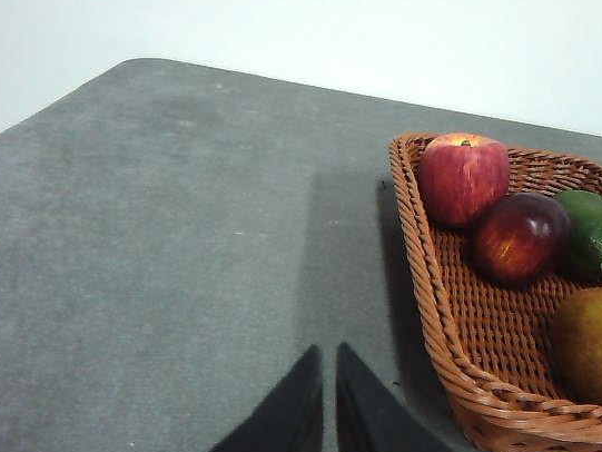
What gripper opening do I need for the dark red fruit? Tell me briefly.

For the dark red fruit, the width is 0.069 m.

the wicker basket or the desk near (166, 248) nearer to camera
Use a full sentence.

Comparing the wicker basket and the desk, the smaller distance from the camera belongs to the wicker basket.

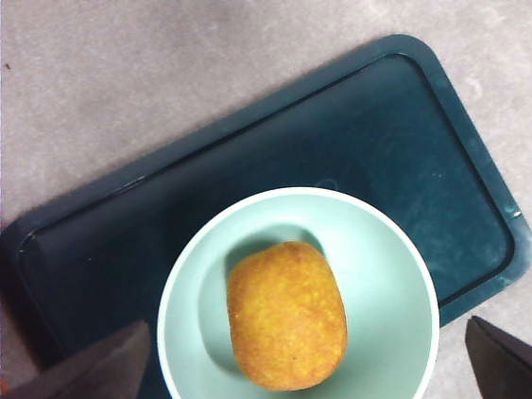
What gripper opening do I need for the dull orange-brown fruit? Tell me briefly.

For the dull orange-brown fruit, the width is 0.056 m.

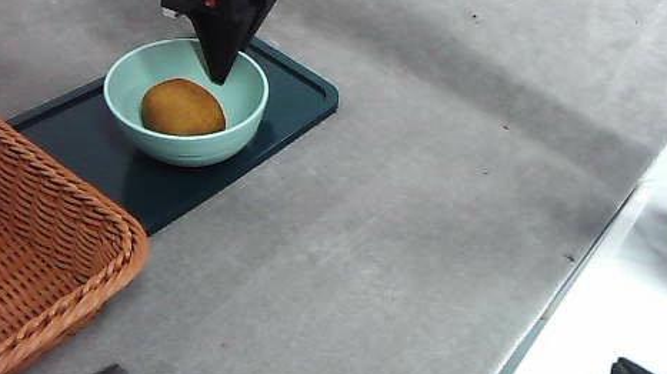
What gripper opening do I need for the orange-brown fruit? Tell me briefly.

For the orange-brown fruit, the width is 0.060 m.

